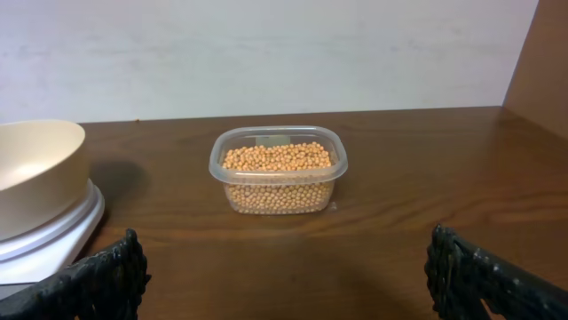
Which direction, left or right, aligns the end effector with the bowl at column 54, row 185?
Hmm, left.
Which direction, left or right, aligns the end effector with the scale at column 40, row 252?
Hmm, left.
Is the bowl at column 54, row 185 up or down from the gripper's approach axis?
Move the gripper down.
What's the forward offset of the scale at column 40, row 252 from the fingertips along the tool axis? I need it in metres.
0.141 m or so.
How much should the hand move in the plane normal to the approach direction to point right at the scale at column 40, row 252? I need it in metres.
Move 0.236 m left and 0.127 m down.
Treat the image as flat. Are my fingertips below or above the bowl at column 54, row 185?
In the image, the fingertips are below the bowl at column 54, row 185.
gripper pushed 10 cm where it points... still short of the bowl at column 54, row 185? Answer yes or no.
Yes.
